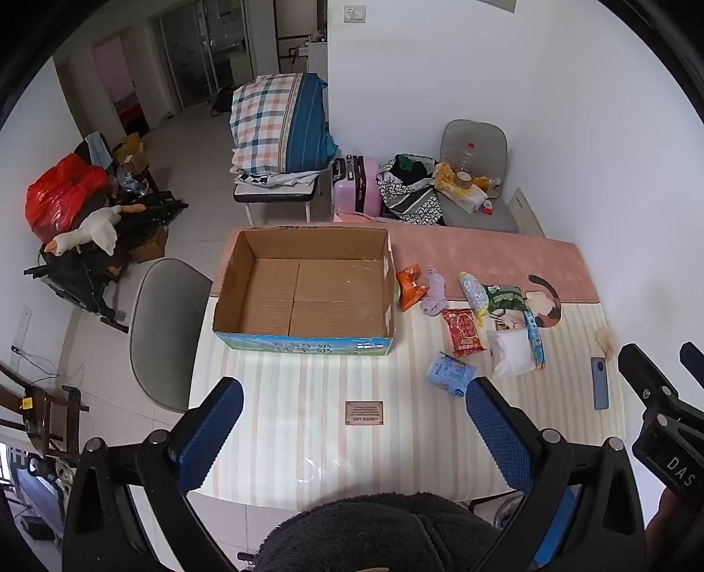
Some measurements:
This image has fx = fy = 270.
distance from camera to pixel [257, 89], in inches?
Approx. 40.6 in.

Pixel [385, 452] and pixel [430, 354]: which one is nearer to the camera?
Pixel [385, 452].

How far away does pixel [213, 467] sit from the point where this was shot, in inches?
Approx. 16.8 in.

Which of the two, pixel [260, 94] or pixel [364, 364], is further from the camera?
Pixel [260, 94].

At what distance from the camera does pixel [269, 384] appear, in inches?
Approx. 20.7 in.

